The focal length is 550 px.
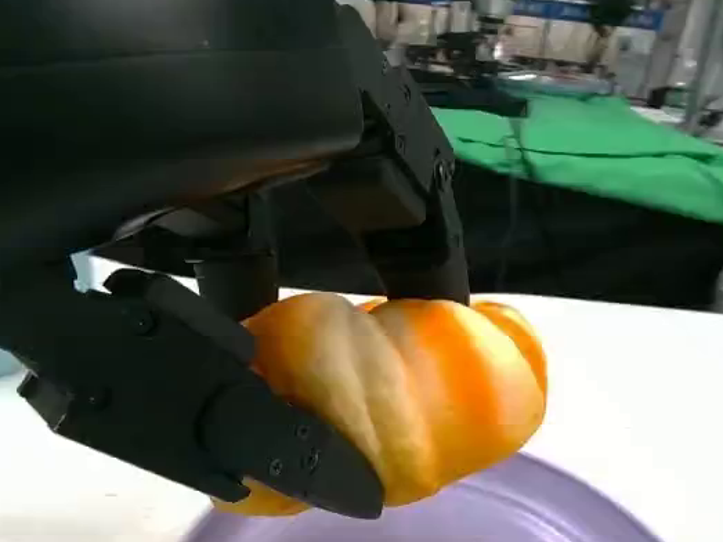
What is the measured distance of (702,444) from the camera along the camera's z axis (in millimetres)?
305

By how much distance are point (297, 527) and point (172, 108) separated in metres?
0.20

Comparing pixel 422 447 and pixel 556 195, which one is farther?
pixel 556 195

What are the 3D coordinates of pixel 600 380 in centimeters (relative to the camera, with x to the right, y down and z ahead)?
(16.3, 7.5, 36.3)

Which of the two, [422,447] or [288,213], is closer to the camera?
[422,447]

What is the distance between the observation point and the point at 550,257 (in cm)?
63.9

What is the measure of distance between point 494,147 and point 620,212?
0.16 metres

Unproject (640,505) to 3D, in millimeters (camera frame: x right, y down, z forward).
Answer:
(138, 116, 260)

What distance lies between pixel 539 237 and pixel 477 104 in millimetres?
354

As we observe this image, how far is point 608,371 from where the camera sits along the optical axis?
37.6cm

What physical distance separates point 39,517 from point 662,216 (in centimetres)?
63.5

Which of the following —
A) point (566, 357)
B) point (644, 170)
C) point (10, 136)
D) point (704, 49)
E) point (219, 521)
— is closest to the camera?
point (10, 136)

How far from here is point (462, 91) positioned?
0.97m

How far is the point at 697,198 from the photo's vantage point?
59.1 cm

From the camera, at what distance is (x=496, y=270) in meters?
0.65

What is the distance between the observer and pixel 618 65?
5.49 m

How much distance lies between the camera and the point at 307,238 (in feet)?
2.05

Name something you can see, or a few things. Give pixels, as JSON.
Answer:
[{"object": "bread", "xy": [407, 389]}]
